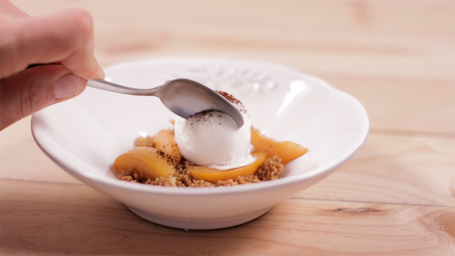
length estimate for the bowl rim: 6.4 inches
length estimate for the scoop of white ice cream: 2.0 inches
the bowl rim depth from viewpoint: 12.8 inches
